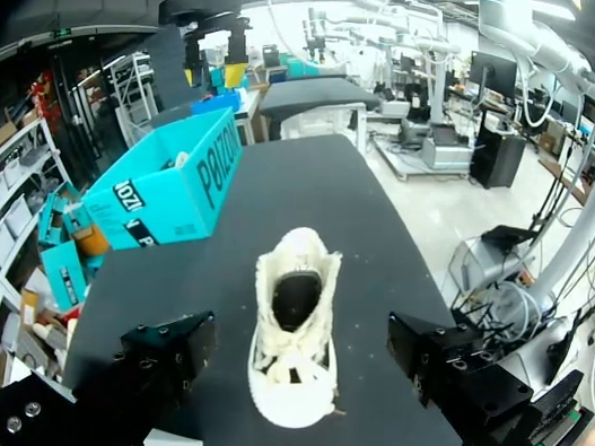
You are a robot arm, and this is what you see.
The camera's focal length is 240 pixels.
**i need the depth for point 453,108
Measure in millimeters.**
About 3455 mm.

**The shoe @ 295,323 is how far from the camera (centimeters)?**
About 21 cm.

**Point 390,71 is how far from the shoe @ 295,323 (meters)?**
About 3.78 m.

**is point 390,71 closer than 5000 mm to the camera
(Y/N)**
Y.

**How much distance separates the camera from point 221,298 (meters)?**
About 0.34 m.

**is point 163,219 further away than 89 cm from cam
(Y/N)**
N.

